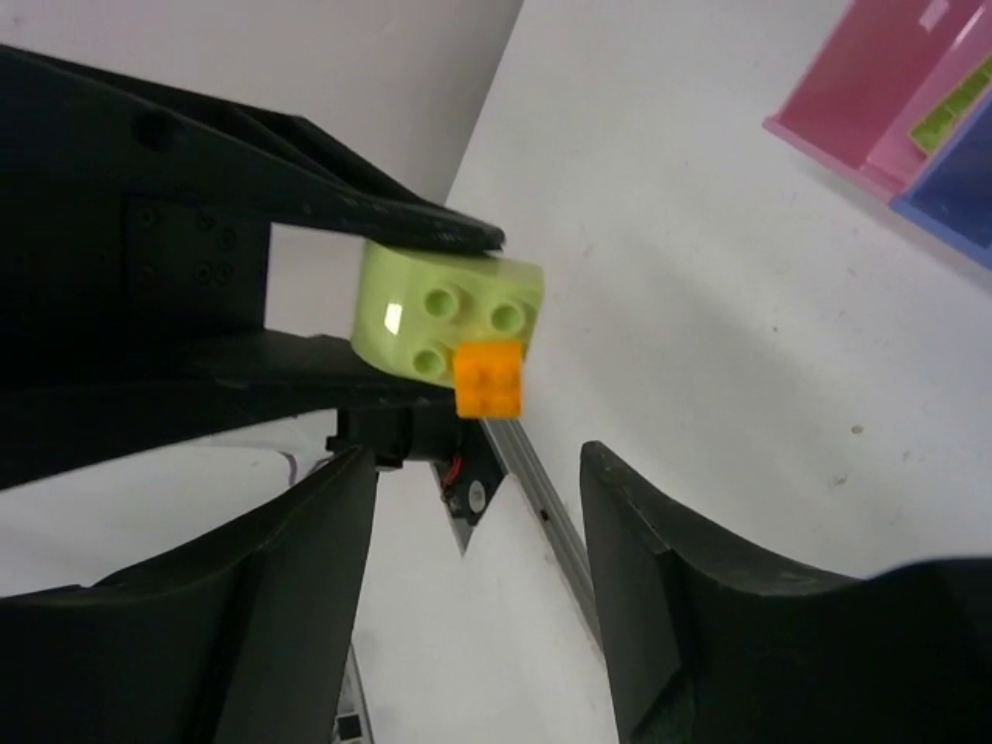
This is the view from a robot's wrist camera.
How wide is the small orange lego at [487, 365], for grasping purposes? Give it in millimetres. 16 millimetres.
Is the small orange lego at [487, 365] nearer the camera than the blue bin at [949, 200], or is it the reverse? The small orange lego.
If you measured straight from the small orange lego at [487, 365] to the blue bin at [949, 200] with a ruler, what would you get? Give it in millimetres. 198 millimetres.
